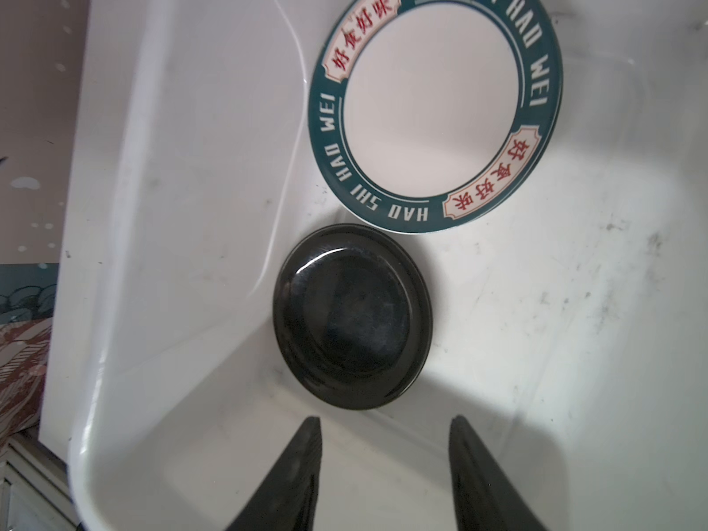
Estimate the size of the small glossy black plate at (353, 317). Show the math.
True span ≈ 14.9 cm
Opposite edges: (346, 224), (357, 410)
Apparent span = √((357 − 346)² + (410 − 224)²) = 186 px
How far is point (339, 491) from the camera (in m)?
0.24
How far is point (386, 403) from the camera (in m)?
0.24
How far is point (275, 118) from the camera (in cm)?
22.5
